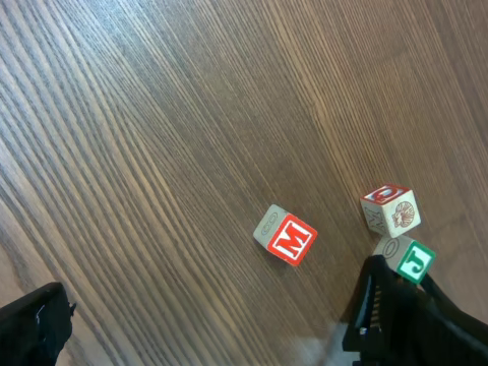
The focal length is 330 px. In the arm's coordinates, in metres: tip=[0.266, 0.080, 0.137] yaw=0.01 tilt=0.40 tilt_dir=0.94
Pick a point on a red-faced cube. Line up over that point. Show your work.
Red-faced cube: at (285, 235)
Spot straight below the gripper: (178, 200)
Error right in the picture ≈ 0.072 m
Error up in the picture ≈ -0.022 m
Picture right, in the arm's axes = (cos(yaw), sin(yaw)) = (cos(0.01), sin(0.01)) = (1.000, 0.010)
Picture up, in the arm's axes = (-sin(yaw), cos(yaw)) = (-0.010, 1.000)
Move = error right × picture right + error up × picture up = 0.072 × (1.000, 0.010) + (-0.022) × (-0.010, 1.000) = (0.072, -0.021) m
New position = tip + move = (0.266, 0.080) + (0.072, -0.021) = (0.338, 0.059) m
Length of the move = √(0.072² + (-0.021)²) = 0.075 m
Already lined up (within 0.02 m)? 0.075 ≥ 0.02, so no
